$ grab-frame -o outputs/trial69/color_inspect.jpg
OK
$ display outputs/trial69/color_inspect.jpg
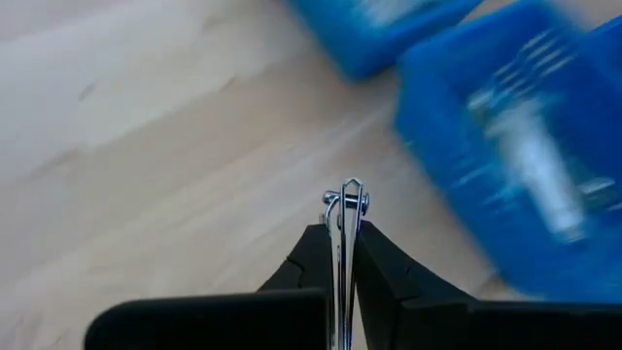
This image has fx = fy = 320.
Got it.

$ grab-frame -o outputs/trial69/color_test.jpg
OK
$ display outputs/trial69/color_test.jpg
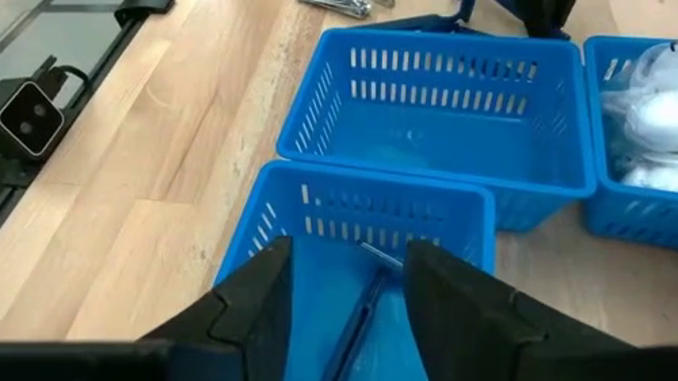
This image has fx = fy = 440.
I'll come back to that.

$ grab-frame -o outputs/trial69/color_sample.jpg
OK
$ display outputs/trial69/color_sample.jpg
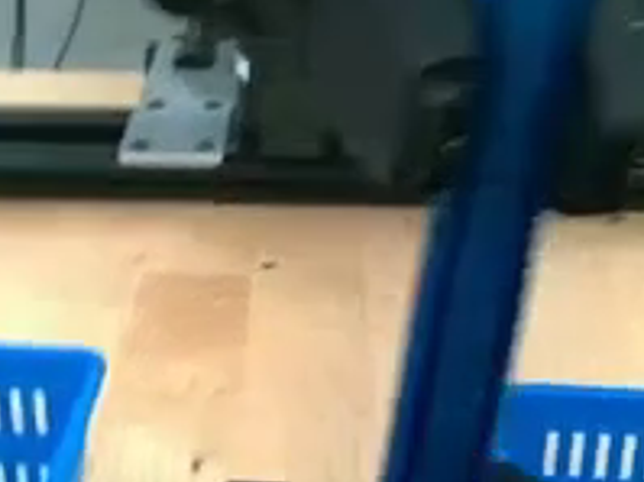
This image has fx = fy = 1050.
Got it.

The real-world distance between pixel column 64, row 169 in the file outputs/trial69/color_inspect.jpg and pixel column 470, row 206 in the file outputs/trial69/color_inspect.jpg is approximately 0.225 metres.
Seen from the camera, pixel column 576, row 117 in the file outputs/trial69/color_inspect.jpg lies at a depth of 0.195 metres.
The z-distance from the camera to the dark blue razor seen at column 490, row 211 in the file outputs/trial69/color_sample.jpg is 0.087 metres.
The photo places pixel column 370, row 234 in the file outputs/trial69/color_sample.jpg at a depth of 0.481 metres.
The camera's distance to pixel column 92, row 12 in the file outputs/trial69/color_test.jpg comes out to 2.033 metres.
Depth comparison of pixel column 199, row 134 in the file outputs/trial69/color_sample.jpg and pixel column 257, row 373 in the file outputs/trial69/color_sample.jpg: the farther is pixel column 199, row 134 in the file outputs/trial69/color_sample.jpg.
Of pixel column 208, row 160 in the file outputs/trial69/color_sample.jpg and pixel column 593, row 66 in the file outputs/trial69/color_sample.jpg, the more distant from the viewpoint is pixel column 208, row 160 in the file outputs/trial69/color_sample.jpg.
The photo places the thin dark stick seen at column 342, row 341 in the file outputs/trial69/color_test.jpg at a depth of 0.217 metres.
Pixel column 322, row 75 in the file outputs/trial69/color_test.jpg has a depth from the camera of 0.276 metres.
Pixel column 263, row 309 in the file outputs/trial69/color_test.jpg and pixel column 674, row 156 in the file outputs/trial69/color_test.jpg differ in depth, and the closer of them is pixel column 263, row 309 in the file outputs/trial69/color_test.jpg.
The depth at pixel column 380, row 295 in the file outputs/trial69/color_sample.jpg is 0.436 metres.
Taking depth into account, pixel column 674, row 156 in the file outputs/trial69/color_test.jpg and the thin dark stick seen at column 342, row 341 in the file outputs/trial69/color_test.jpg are 0.178 metres apart.
